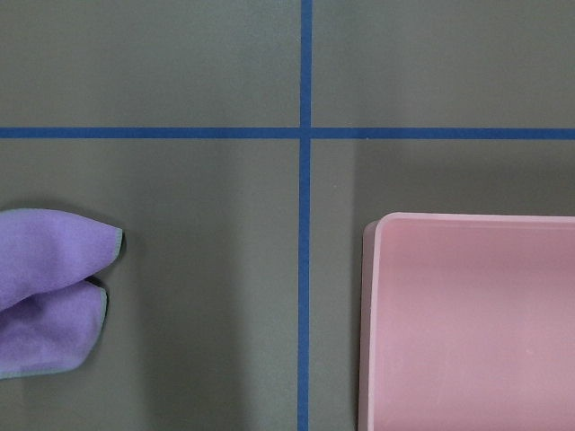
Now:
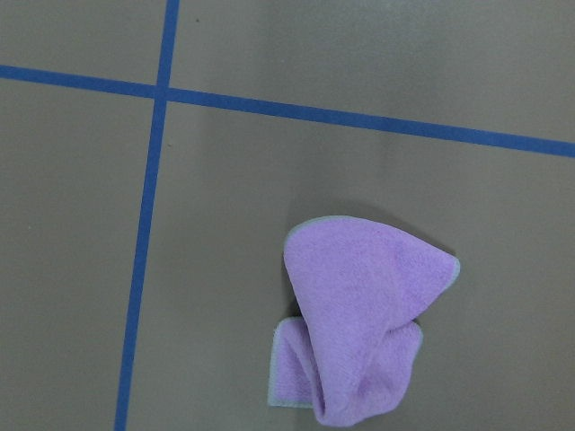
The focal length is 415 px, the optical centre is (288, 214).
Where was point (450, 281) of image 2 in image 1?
[114, 247]
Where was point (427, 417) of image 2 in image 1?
[127, 365]
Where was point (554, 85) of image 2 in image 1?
[175, 86]
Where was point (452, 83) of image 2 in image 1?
[99, 94]
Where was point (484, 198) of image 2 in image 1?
[139, 179]
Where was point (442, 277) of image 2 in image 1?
[104, 245]
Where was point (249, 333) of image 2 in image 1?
out of view
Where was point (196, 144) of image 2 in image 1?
out of view
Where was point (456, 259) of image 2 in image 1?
[120, 229]
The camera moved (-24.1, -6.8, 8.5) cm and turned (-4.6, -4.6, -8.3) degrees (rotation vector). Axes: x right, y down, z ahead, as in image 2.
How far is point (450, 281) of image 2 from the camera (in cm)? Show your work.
Same point in image 1: (114, 247)
Lens distortion: small
Corrected for the turn = (114, 247) rotated by (4.6, 4.6, 8.3) degrees = (152, 191)
Shift in x = 152 - 450 = -298 px
Pixels from centre = 152 - 288 = -136 px
Depth = (focal length · move right - pixels from centre · move ahead) / shift = (415 · (-24.1) - (-136) · 8.5) / (-298) = (-10001.5 - (-1156)) / (-298) = -8845.5 / (-298) = 29.7 cm
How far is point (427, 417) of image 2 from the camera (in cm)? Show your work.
Same point in image 1: (127, 365)
Lens distortion: small
Corrected for the turn = (127, 365) rotated by (4.6, 4.6, 8.3) degrees = (151, 304)
Shift in x = 151 - 427 = -276 px
Pixels from centre = 151 - 288 = -137 px
Depth = (focal length · move right - pixels from centre · move ahead) / shift = (415 · (-24.1) - (-137) · 8.5) / (-276) = (-10001.5 - (-1164.5)) / (-276) = -8837 / (-276) = 32.0 cm
